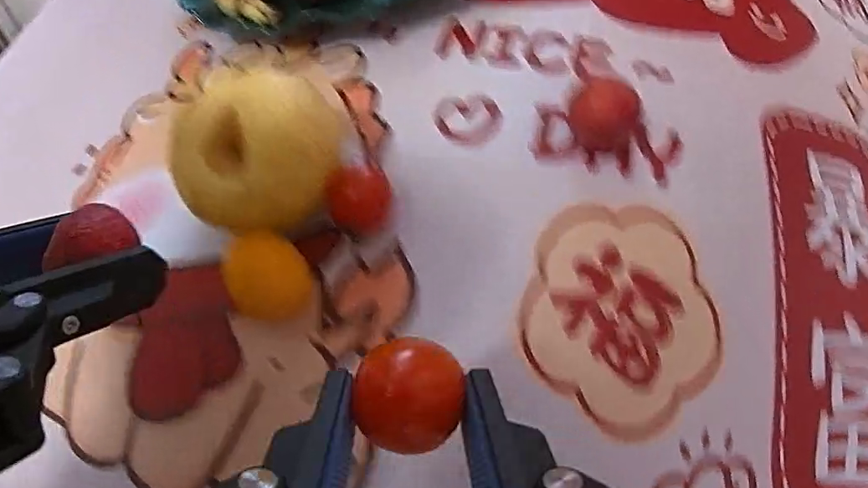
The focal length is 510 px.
What's the depth to the orange-red tomato @ (407, 398)?
1. 1 centimetre 2. 2 centimetres 3. 11 centimetres 4. 5 centimetres
3. 11 centimetres
How far is it from the yellow apple @ (254, 152) over to the orange-red tomato @ (407, 398)?
1. 8 centimetres 2. 11 centimetres
2. 11 centimetres
What's the range from the camera to the cherry tomato @ (356, 190)?
1. 20 centimetres 2. 13 centimetres
1. 20 centimetres
The orange-red tomato @ (407, 398) less wide than 1 centimetre?
1. Yes 2. No
2. No
